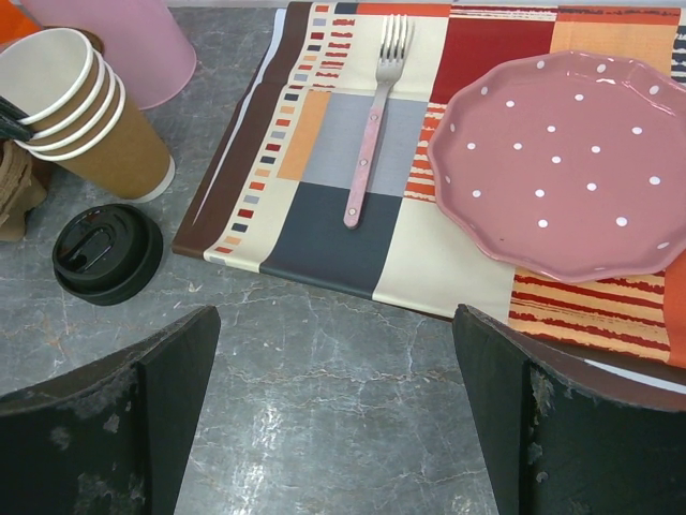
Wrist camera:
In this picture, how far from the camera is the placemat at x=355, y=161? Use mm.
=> It's about 361 mm away.
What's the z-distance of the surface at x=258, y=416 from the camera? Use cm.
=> I'd estimate 29.5 cm.
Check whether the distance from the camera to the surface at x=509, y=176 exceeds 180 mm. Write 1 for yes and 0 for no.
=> 1
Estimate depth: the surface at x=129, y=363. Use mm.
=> Its depth is about 94 mm.
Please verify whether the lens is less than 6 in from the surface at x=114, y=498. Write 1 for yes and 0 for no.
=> 1
